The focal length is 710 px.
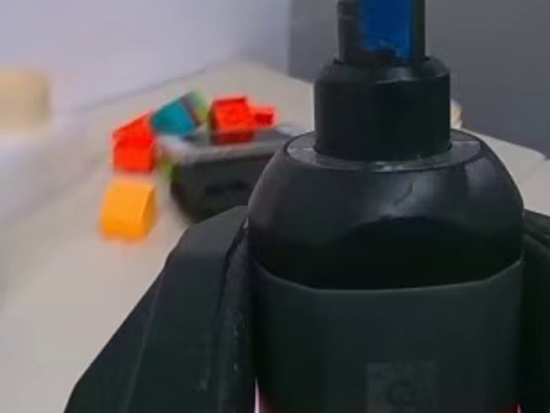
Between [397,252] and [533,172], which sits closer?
[397,252]

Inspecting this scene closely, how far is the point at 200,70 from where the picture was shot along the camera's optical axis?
0.817 metres

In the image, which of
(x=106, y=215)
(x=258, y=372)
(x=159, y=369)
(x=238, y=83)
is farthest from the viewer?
(x=238, y=83)

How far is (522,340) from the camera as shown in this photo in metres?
0.086

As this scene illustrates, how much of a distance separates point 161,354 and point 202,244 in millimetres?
20

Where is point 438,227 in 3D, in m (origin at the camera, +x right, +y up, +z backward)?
(0.018, -0.002, -0.075)

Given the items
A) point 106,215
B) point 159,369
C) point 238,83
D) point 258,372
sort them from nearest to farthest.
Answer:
point 159,369 → point 258,372 → point 106,215 → point 238,83

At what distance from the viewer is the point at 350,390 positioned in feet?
0.261

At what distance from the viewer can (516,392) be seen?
8.8cm

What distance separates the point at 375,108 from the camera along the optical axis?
7.9 centimetres

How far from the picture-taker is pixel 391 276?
76 mm

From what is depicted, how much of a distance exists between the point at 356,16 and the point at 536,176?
562mm

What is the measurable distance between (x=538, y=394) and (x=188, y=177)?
17.38 inches

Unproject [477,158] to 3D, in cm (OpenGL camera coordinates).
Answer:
(2.4, 0.6, -8.1)

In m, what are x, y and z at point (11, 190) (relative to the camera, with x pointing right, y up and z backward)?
(-0.184, 0.012, -0.506)

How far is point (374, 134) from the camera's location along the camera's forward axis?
0.263ft

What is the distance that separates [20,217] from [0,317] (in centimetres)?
11.2

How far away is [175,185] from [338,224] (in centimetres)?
44.6

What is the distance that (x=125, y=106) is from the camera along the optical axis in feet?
2.333

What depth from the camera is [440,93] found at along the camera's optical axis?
0.081m
